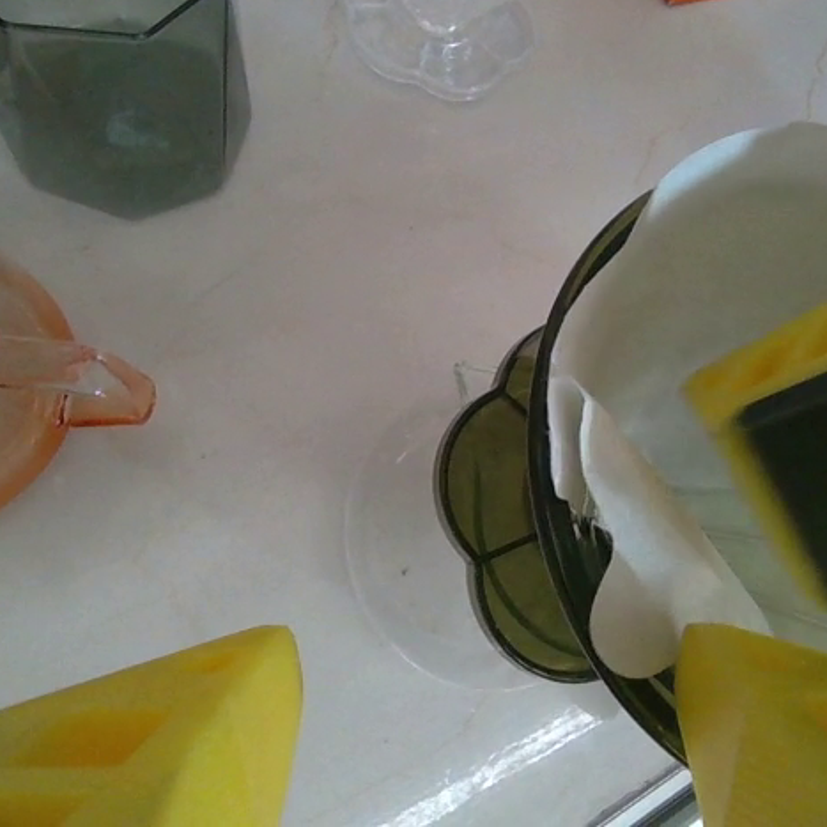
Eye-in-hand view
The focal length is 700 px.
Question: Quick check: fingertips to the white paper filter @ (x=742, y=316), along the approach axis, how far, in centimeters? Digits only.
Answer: 5.7

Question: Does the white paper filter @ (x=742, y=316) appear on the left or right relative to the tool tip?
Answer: right

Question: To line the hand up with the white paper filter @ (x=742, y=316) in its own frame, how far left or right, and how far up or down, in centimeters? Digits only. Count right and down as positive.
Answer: [4.8, -2.9]

